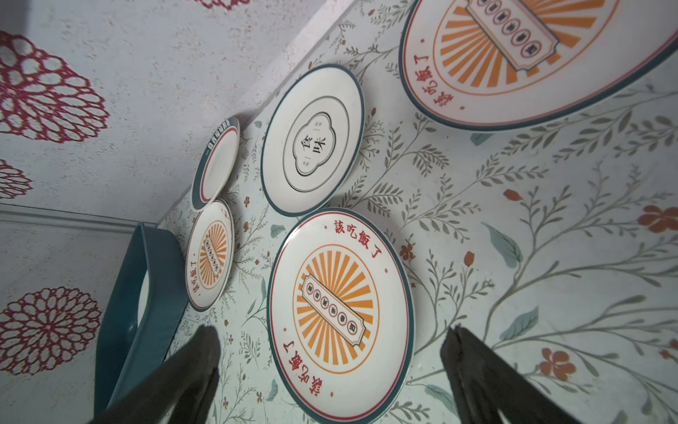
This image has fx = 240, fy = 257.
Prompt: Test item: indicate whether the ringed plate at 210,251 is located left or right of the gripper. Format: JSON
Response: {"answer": "left"}

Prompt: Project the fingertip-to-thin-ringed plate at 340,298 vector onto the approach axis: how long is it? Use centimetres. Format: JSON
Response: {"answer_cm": 11.0}

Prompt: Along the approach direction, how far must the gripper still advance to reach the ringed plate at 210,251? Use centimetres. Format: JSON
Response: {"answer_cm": 29.0}

